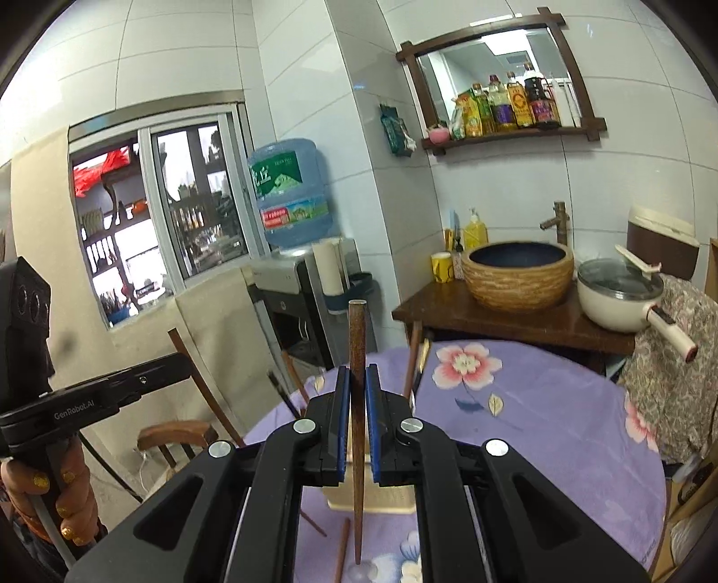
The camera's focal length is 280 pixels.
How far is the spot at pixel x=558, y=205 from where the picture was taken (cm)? 72.2 cm.
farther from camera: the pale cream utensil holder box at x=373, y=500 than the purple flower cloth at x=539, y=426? No.
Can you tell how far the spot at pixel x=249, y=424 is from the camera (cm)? 110.6 cm.
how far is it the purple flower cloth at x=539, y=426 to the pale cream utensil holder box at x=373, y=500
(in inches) 11.5 in.
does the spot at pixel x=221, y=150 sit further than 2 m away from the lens No.
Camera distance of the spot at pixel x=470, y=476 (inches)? 2.4 in.
